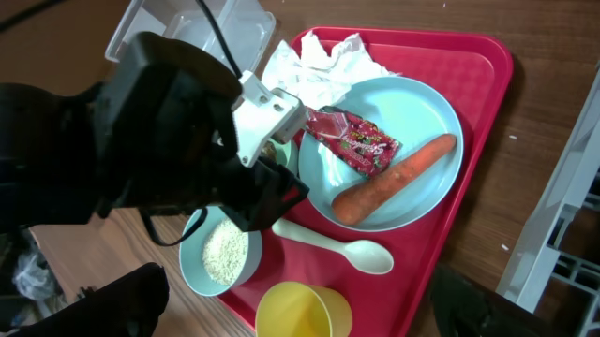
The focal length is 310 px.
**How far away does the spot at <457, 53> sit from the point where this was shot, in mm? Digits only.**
344

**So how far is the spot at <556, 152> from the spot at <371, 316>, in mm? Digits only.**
234

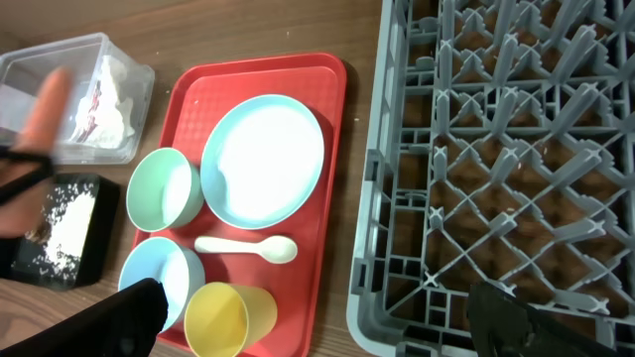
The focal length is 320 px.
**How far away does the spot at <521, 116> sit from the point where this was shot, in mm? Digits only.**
328

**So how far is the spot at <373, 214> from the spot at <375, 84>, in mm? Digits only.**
120

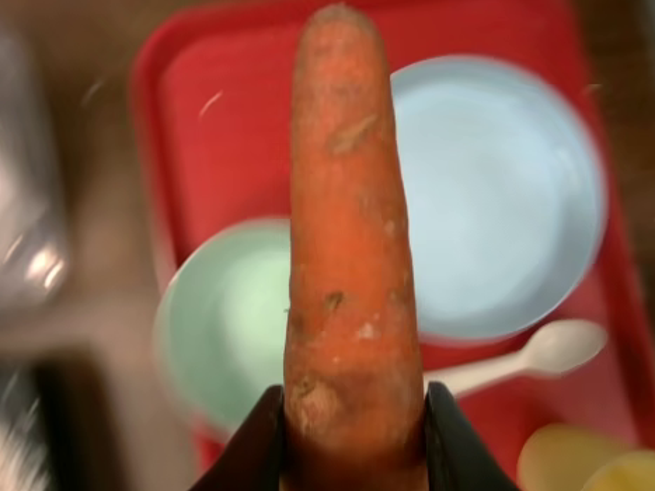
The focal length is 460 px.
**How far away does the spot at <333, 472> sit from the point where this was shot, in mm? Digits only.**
66

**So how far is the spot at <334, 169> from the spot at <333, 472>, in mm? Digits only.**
48

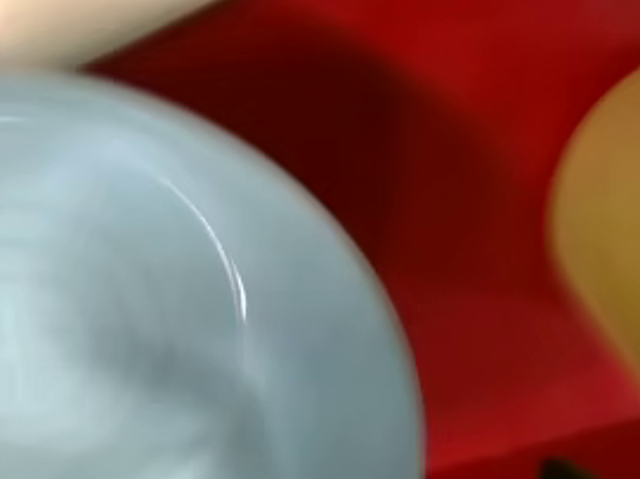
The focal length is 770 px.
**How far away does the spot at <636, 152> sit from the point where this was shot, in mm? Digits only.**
124

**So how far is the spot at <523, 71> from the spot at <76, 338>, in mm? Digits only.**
93

